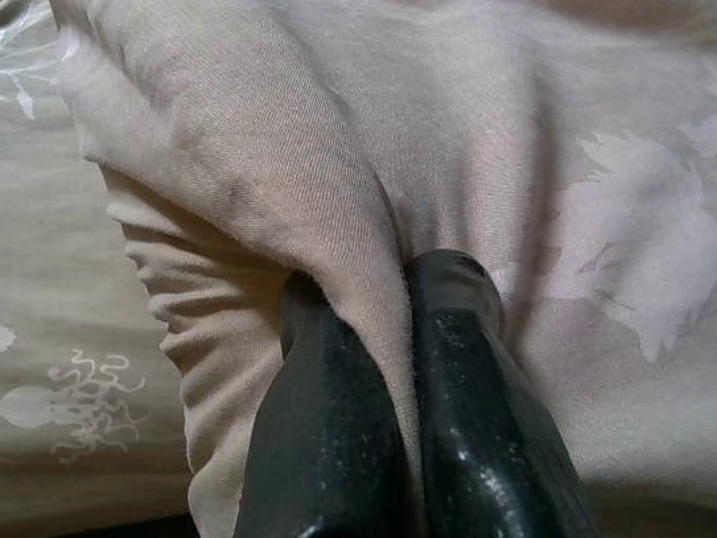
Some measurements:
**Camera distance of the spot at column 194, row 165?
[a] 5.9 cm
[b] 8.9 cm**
b

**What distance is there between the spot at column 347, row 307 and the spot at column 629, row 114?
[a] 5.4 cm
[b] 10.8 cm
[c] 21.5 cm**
b

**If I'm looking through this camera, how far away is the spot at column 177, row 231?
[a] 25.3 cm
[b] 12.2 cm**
b

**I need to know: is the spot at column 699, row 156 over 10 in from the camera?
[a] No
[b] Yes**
a

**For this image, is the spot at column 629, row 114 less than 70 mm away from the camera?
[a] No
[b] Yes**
a

